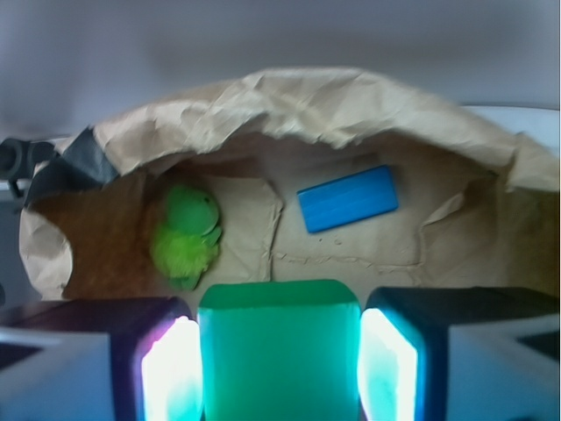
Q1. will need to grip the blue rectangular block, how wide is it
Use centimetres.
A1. 3 centimetres.

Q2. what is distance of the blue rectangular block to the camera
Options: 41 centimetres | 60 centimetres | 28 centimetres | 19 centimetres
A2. 19 centimetres

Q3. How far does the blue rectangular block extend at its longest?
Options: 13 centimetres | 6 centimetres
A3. 6 centimetres

